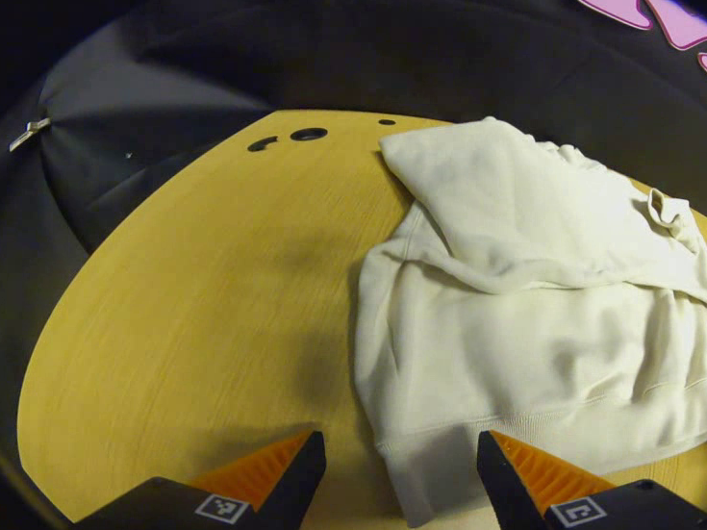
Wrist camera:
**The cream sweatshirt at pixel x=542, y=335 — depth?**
~15.4 cm

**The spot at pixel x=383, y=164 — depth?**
~32.7 cm

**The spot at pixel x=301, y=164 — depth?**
~34.5 cm

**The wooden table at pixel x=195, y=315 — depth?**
~20.1 cm

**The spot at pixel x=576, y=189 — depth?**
~22.7 cm

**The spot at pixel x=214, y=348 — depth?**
~18.1 cm

